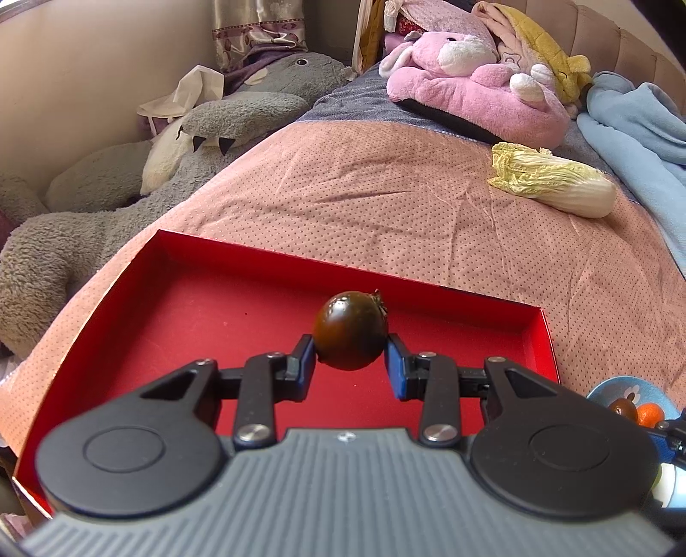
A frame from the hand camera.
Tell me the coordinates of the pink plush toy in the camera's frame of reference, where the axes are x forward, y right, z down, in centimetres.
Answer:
(49.8, 18.9, -35.8)
